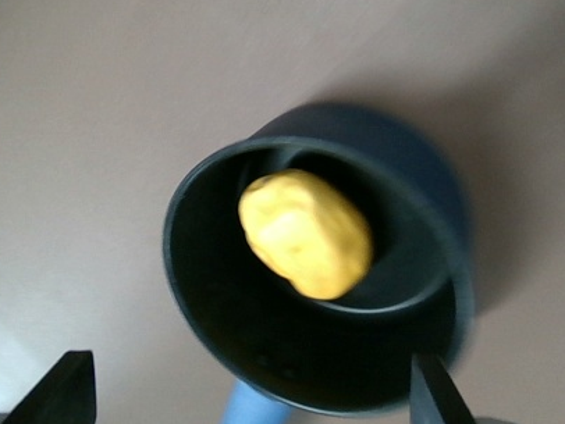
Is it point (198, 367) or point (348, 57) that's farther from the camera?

point (198, 367)

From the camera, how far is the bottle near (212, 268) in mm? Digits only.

Not in the image

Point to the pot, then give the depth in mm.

(395, 342), 342 mm

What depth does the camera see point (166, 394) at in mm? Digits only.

514

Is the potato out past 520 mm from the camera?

Nope

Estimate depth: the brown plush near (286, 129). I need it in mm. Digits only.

Not in this picture

